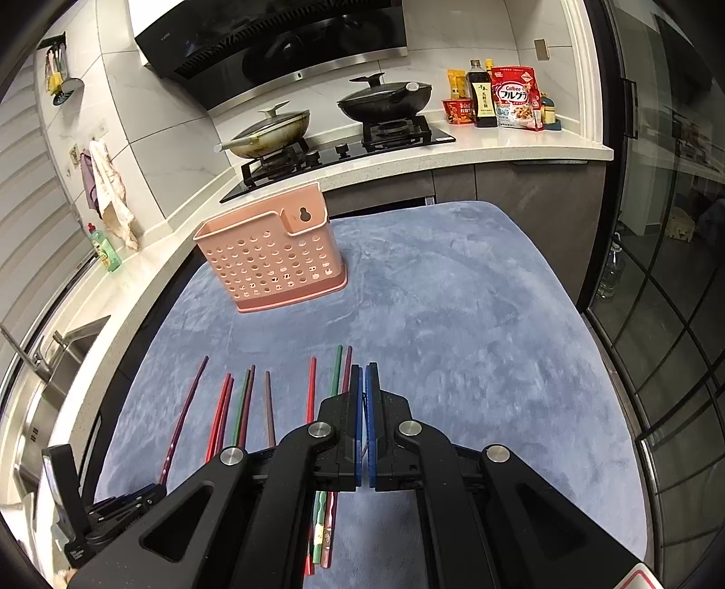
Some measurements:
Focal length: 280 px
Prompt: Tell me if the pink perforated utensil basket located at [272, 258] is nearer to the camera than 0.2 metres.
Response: No

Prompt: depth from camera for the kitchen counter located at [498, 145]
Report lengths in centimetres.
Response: Roughly 60.5 centimetres.

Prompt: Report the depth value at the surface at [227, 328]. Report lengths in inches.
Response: Estimated at 15.8 inches.

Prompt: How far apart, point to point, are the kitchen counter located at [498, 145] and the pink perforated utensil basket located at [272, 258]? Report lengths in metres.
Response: About 0.656 metres.

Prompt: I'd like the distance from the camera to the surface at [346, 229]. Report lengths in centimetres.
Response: Somewhere near 53.1 centimetres.

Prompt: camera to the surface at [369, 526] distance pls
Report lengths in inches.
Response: I'd estimate 7.0 inches.

